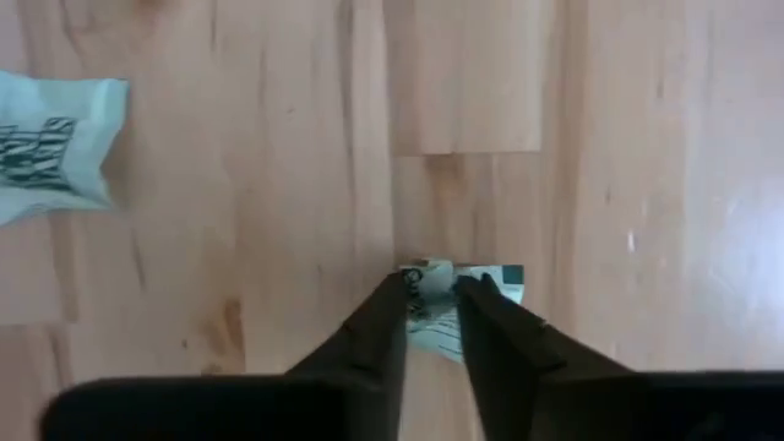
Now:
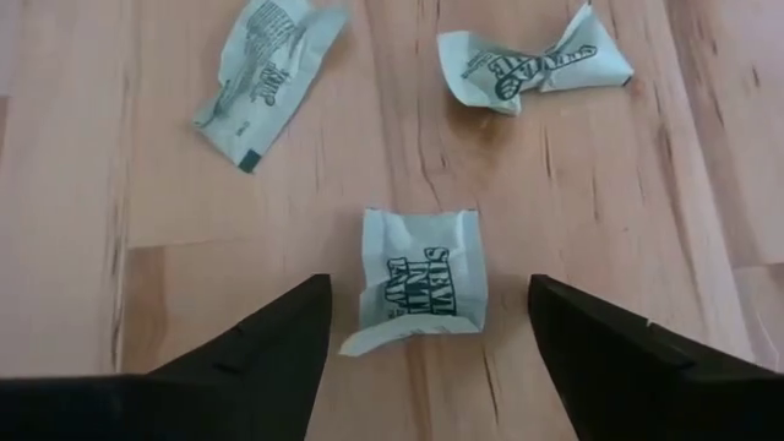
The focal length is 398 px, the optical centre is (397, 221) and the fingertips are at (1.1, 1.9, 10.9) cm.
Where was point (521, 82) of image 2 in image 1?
out of view
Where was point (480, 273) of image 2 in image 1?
[103, 150]
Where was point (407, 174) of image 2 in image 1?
[46, 31]
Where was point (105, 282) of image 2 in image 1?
out of view
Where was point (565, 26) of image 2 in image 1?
out of view
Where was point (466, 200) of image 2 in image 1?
[117, 66]
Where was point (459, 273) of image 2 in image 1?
[79, 148]
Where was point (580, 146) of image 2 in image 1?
[250, 13]
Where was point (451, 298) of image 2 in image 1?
[59, 172]
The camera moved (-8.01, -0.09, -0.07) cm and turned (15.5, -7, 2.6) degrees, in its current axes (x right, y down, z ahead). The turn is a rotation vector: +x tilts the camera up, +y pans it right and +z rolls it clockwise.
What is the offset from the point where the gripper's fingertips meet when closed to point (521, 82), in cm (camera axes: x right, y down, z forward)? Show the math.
Same point in image 1: out of view, so can't triangulate
Depth by eye ~ 11.4 cm
Right of the camera = (x - centre x) * depth / focal length = (521 - 397) * 11.4 / 398 = 3.6 cm
Down from the camera = (y - centre y) * depth / focal length = (82 - 221) * 11.4 / 398 = -4.0 cm
Offset = (right, down, depth) - fingertips = (3.6, -4.0, 11.4) - (1.1, 1.9, 10.9) = (2.5, -5.9, 0.5) cm
Would the fingertips close on that exact spot? no
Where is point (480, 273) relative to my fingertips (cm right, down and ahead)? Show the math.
Same point in image 1: (103, 150)
Lens distortion: small
With the camera's turn undone = (103, 150) rotated by (-15.5, 7, -2.6) degrees = (174, 271)
Parallax in x = 174 - 480 = -306 px
Pixels from centre = 174 - 397 = -223 px
Depth = (focal length * move right - pixels from centre * move ahead) / parallax = (398 * (-8.01) - (-223) * (-0.07)) / (-306) = (-3187.98 - 15.61) / (-306) = -3203.59 / (-306) = 10.5 cm
Right of the camera = (x - centre x) * depth / focal length = (480 - 397) * 10.5 / 398 = 2.2 cm
Down from the camera = (y - centre y) * depth / focal length = (273 - 221) * 10.5 / 398 = 1.4 cm
Offset = (right, down, depth) - fingertips = (2.2, 1.4, 10.5) - (1.1, 1.9, 10.9) = (1.1, -0.5, -0.4) cm
Would the fingertips close on that exact spot? yes
